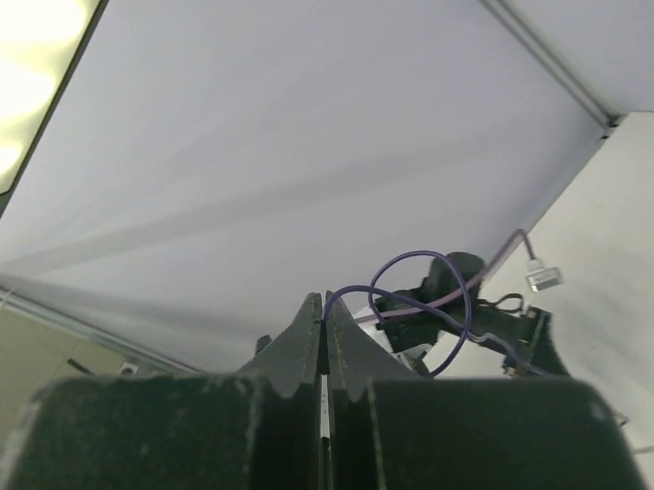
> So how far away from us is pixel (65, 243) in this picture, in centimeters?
Pixel (65, 243) sits about 79.5 cm away.
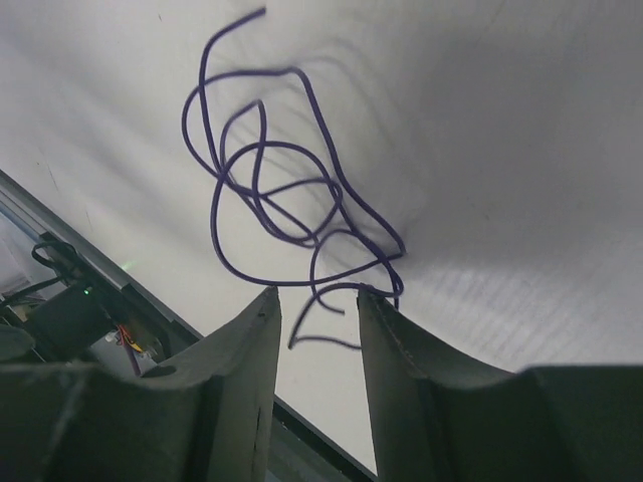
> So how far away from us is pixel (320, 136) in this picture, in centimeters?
Pixel (320, 136) sits about 13.9 cm away.
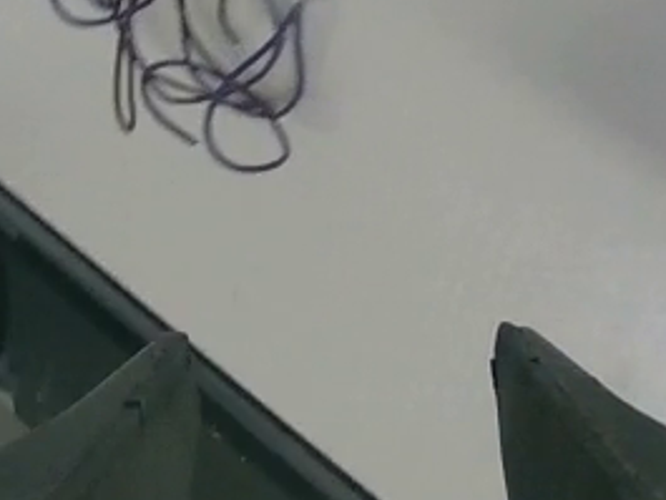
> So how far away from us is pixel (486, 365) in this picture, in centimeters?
Pixel (486, 365) sits about 28.0 cm away.
